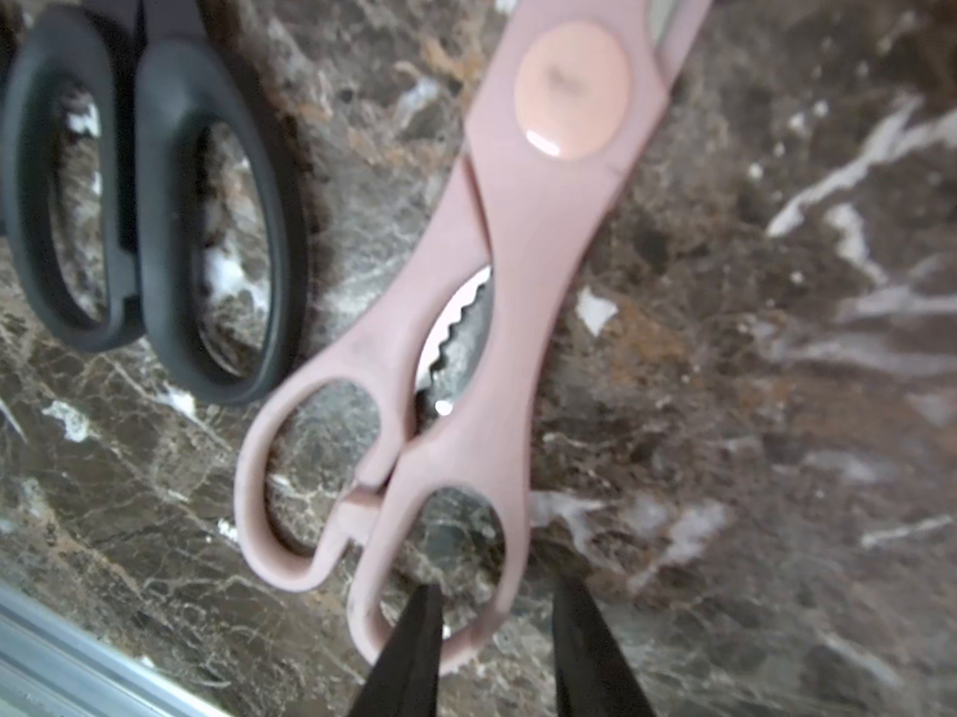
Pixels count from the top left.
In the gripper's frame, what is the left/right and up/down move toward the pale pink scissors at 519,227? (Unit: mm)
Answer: Right: 4mm, up: 71mm.
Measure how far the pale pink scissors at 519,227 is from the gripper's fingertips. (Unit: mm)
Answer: Approximately 73mm.
